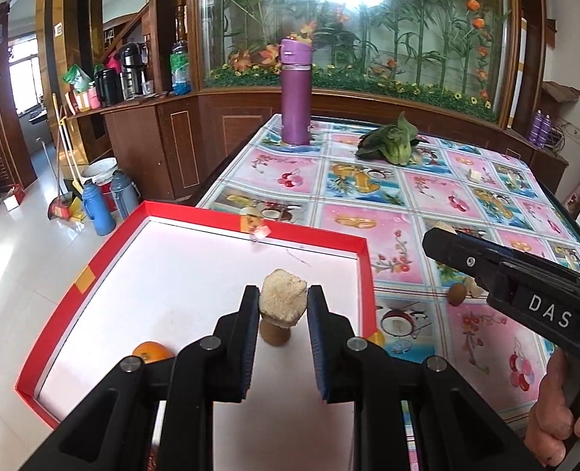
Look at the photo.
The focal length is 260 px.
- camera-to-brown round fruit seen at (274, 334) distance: 18.5 cm
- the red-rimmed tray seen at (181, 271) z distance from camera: 24.2 cm
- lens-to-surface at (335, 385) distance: 6.6 cm
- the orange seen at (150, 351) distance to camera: 14.9 cm
